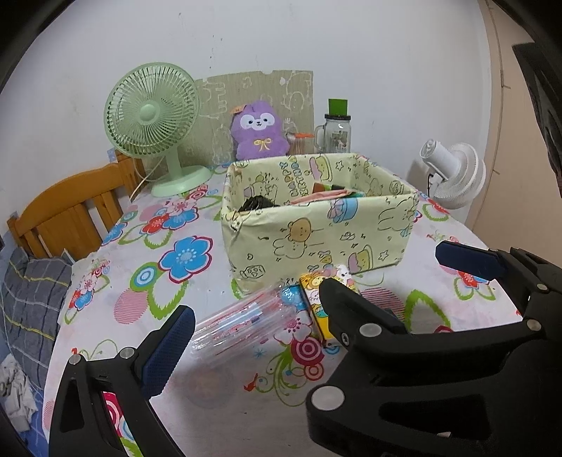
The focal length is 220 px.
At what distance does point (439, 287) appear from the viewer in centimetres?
20.8

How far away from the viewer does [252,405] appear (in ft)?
0.44

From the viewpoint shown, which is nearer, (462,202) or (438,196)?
(462,202)

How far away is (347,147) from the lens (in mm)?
523

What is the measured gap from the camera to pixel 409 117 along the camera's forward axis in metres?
0.62

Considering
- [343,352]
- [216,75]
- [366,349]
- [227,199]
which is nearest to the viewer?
[366,349]

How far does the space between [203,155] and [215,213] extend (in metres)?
0.33

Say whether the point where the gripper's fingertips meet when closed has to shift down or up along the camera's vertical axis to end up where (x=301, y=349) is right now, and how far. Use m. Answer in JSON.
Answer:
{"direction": "down", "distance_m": 0.056}

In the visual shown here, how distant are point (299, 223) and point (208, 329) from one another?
0.12 metres

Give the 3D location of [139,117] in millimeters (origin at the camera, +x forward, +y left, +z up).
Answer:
(295, 278, 248)

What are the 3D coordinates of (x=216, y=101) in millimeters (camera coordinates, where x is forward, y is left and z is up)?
(499, 191, 416)

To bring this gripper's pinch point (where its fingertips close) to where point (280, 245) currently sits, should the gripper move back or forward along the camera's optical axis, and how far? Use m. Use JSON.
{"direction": "forward", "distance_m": 0.052}

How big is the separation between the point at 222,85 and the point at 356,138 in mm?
472

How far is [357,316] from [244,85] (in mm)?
652

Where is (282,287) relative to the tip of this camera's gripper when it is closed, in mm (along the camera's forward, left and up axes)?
(89, 0, -8)

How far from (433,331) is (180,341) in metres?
0.22

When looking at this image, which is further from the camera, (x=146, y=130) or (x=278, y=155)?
(x=278, y=155)

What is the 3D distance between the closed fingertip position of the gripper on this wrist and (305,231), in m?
0.07

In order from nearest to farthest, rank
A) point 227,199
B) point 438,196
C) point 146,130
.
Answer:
point 227,199 < point 146,130 < point 438,196

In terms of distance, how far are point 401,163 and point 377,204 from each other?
0.75 metres

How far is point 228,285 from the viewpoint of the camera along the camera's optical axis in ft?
0.78

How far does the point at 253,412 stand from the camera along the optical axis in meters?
0.13

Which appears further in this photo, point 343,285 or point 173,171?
point 173,171

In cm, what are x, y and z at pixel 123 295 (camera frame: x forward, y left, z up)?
(22.3, 21.2, -6.6)

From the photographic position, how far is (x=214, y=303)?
0.714 feet

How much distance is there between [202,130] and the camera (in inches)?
21.39

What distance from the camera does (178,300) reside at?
0.723ft
